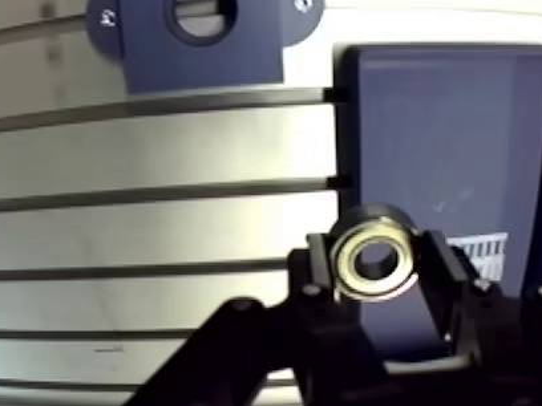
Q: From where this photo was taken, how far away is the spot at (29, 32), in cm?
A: It's roughly 24.4 centimetres from the lens.
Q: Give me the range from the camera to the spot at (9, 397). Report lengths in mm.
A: I'd estimate 351 millimetres.
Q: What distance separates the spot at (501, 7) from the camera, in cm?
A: Estimated at 24.7 centimetres.
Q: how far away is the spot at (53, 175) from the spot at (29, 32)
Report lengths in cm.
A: Roughly 8.3 centimetres.
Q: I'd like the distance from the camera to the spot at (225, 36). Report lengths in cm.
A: 22.7 centimetres.
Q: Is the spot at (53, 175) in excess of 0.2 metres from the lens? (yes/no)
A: Yes.
